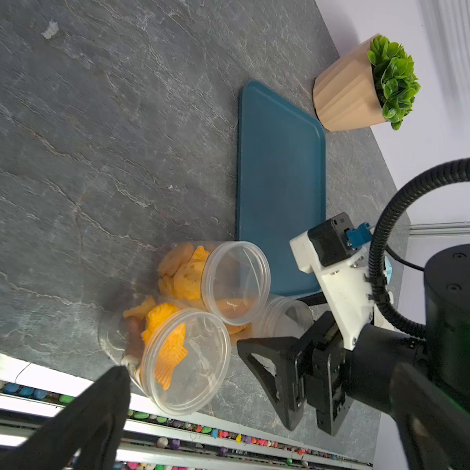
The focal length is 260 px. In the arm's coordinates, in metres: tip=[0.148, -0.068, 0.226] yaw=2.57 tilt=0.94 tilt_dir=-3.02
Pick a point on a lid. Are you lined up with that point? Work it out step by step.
Lid: at (239, 257)
Spot straight below the gripper: (86, 304)
Error right in the picture ≈ 0.075 m
Error up in the picture ≈ 0.040 m
Picture right, in the arm's axes = (cos(yaw), sin(yaw)) = (cos(2.57), sin(2.57)) = (-0.841, 0.541)
Picture up, in the arm's axes = (-sin(yaw), cos(yaw)) = (-0.541, -0.841)
Move = error right × picture right + error up × picture up = 0.075 × (-0.841, 0.541) + 0.040 × (-0.541, -0.841) = (-0.085, 0.007) m
New position = tip + move = (0.148, -0.068) + (-0.085, 0.007) = (0.063, -0.061) m
Length of the move = √((-0.085)² + 0.007²) = 0.085 m
Lined up (within 0.02 m)? 0.085 ≥ 0.02, so no
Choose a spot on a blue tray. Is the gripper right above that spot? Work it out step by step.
Blue tray: at (280, 136)
Spot straight below the gripper: (86, 304)
Error right in the picture ≈ 0.266 m
Error up in the picture ≈ 0.221 m
Picture right, in the arm's axes = (cos(yaw), sin(yaw)) = (cos(2.57), sin(2.57)) = (-0.841, 0.541)
Picture up, in the arm's axes = (-sin(yaw), cos(yaw)) = (-0.541, -0.841)
Move = error right × picture right + error up × picture up = 0.266 × (-0.841, 0.541) + 0.221 × (-0.541, -0.841) = (-0.343, -0.042) m
New position = tip + move = (0.148, -0.068) + (-0.343, -0.042) = (-0.195, -0.110) m
Length of the move = √((-0.343)² + (-0.042)²) = 0.346 m
Lined up (within 0.02 m)? 0.346 ≥ 0.02, so no
